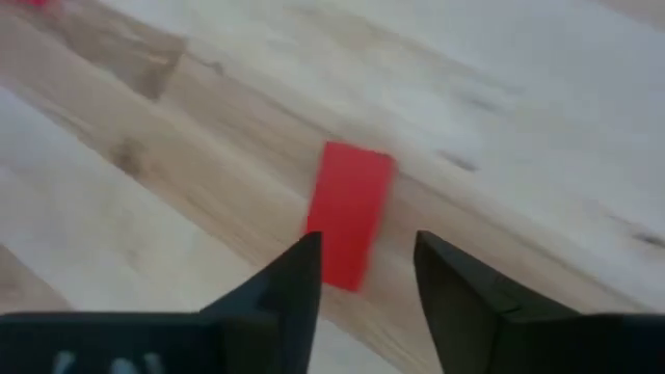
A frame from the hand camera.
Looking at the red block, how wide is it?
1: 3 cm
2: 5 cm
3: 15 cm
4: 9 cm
1
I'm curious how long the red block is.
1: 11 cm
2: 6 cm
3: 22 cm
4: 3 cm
2
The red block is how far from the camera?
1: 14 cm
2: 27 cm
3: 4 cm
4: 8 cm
1
